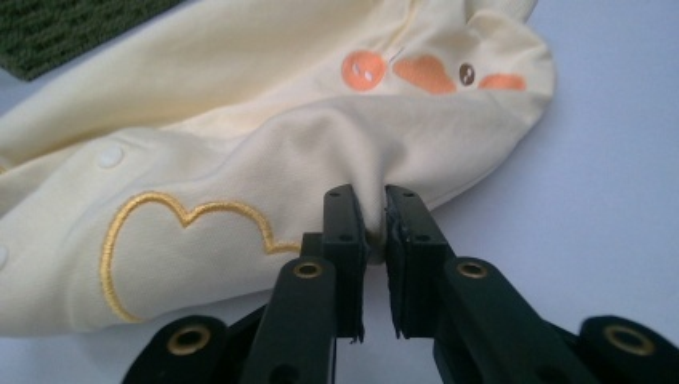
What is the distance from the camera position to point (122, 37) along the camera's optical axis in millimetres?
311

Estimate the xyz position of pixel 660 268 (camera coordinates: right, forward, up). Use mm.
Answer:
(129, 139, -31)

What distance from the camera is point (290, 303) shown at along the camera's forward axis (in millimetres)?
60

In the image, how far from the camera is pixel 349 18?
22.6 centimetres

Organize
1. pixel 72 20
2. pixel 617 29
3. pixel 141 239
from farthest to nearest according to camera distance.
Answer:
pixel 72 20
pixel 617 29
pixel 141 239

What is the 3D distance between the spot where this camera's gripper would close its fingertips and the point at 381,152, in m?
0.025

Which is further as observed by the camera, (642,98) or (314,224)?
(642,98)

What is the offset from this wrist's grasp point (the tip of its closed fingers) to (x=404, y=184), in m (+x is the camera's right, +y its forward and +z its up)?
(0.015, 0.015, 0.009)

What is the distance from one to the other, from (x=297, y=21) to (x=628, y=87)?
8.05 inches

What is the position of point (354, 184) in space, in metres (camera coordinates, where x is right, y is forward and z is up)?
(0.005, 0.113, 0.002)

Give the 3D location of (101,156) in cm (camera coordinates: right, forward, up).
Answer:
(-10.1, 14.8, 1.5)

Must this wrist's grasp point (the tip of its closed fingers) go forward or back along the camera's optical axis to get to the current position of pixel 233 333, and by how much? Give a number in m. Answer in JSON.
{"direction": "back", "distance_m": 0.051}

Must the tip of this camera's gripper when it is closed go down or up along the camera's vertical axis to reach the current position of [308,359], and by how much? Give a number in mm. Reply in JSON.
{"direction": "down", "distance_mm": 17}

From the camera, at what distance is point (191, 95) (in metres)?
0.195

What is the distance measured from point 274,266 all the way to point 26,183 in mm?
134

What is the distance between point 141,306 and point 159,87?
133 millimetres

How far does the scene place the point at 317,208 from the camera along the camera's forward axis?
10.9 cm

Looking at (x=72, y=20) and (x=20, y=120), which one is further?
(x=72, y=20)

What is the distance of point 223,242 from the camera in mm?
98

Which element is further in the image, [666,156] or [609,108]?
[609,108]

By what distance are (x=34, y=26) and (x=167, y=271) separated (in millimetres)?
294

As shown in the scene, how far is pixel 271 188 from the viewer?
10.9 centimetres

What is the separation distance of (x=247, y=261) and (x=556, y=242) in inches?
5.15

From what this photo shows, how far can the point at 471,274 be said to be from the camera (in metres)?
0.069

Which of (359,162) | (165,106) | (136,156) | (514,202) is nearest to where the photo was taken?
(359,162)

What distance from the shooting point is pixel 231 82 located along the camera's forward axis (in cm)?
20.2

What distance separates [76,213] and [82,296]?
0.137ft
